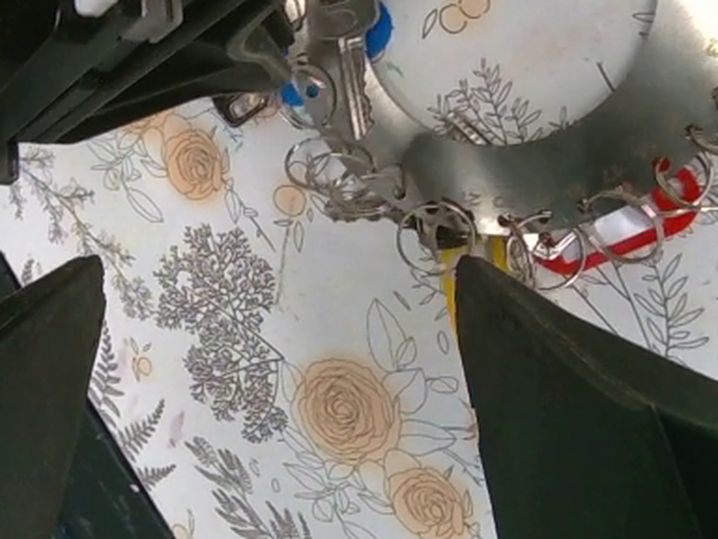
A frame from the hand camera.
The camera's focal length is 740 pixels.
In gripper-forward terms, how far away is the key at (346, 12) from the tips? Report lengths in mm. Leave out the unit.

113

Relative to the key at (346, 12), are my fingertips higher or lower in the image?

lower

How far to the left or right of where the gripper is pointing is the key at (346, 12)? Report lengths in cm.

right: 2.1

